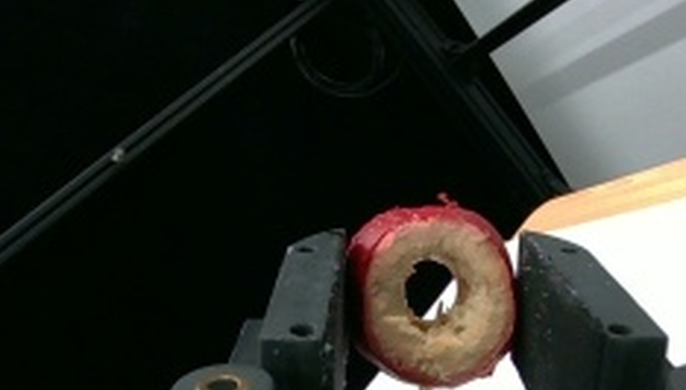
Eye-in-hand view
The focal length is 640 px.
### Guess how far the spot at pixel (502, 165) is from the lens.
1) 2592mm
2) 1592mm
2

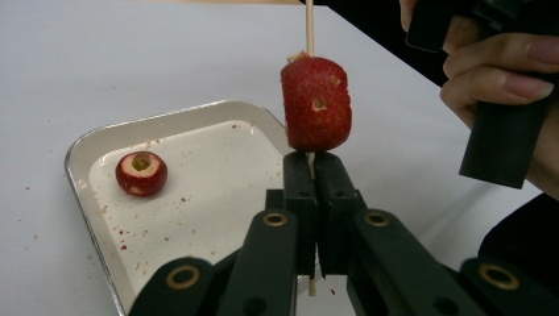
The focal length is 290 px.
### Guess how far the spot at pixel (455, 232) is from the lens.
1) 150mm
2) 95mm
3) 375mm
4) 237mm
4

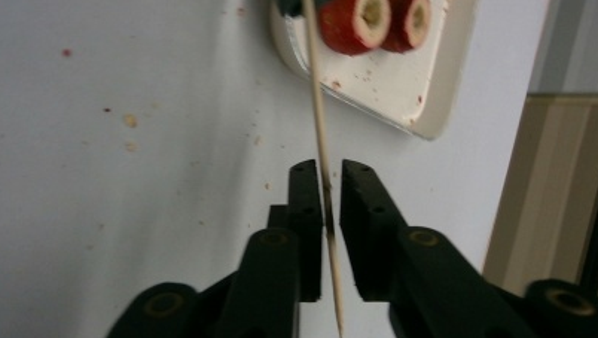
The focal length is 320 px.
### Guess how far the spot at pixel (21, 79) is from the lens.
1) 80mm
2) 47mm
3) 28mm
1

